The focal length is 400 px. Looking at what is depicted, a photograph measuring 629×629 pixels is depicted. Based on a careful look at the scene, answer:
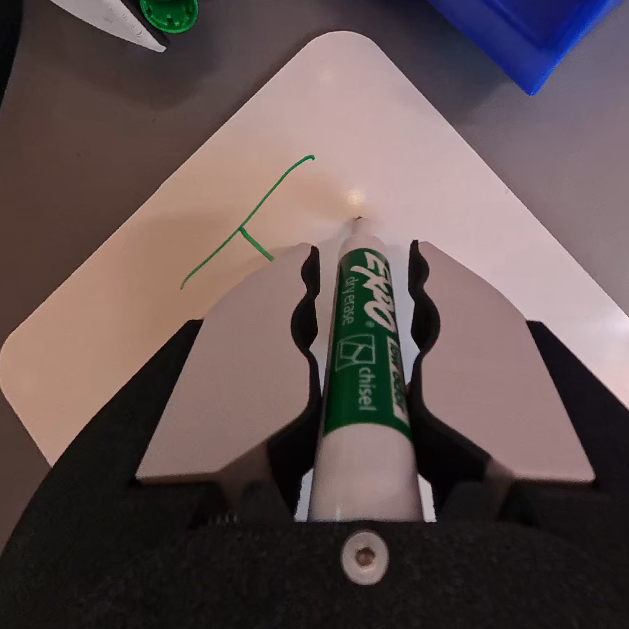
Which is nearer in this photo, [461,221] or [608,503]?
[608,503]

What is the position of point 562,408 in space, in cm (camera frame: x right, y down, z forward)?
(4.5, 1.7, 7.0)

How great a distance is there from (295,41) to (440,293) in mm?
136

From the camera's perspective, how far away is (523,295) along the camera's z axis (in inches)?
5.72

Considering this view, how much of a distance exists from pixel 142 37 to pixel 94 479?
0.407ft

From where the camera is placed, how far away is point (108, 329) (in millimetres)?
199

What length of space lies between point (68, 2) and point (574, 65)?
17.1cm

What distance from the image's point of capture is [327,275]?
16.7 cm

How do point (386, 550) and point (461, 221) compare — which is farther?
point (461, 221)

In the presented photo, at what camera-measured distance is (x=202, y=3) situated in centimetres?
17.5

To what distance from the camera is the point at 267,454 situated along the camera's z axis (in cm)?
7.0

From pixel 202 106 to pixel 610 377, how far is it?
201 mm

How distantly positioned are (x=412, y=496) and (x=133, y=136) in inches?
7.64

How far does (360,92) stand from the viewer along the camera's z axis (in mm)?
157

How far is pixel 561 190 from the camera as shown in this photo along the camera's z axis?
0.454 feet

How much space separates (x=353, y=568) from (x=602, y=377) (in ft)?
0.44

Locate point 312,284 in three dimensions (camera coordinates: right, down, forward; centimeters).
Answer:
(0.0, -0.9, 11.8)

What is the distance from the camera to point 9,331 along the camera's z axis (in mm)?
217

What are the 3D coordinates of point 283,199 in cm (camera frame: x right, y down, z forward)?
(-1.2, -5.0, 17.0)

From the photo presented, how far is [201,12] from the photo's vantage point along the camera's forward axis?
17.6cm
